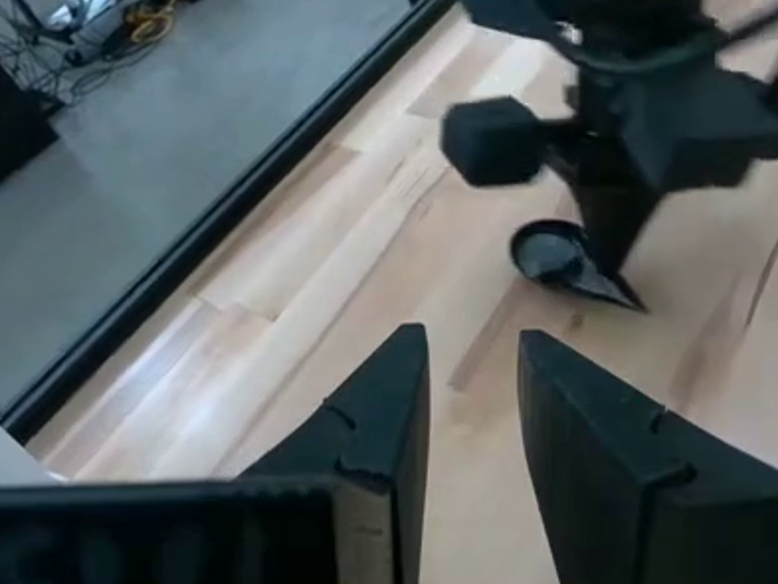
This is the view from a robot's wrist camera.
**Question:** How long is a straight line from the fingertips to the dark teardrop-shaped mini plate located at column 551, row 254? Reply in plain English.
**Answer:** It's 290 mm.

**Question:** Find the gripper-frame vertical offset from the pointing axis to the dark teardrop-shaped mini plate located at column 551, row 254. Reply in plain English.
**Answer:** Go 84 mm down.

